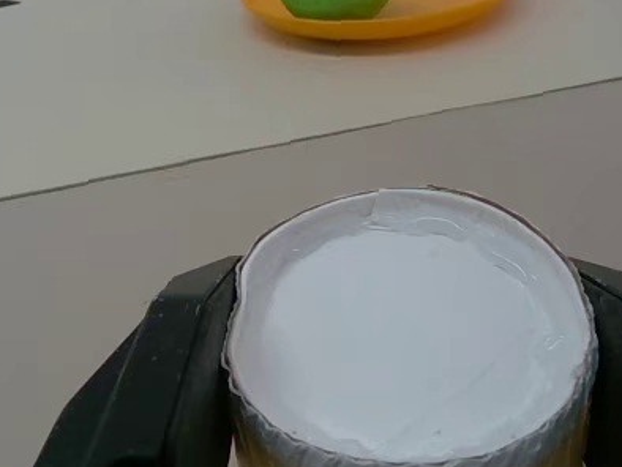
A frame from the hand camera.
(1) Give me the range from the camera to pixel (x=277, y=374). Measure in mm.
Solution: 79 millimeters
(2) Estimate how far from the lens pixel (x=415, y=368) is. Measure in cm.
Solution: 7.8 centimeters
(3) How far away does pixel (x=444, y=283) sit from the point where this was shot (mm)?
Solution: 90 millimeters
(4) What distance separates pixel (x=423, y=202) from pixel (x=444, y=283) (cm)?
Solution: 1.6 centimeters
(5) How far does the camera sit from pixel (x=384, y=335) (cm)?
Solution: 8.4 centimeters
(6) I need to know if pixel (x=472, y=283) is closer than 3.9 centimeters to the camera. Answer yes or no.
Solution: No
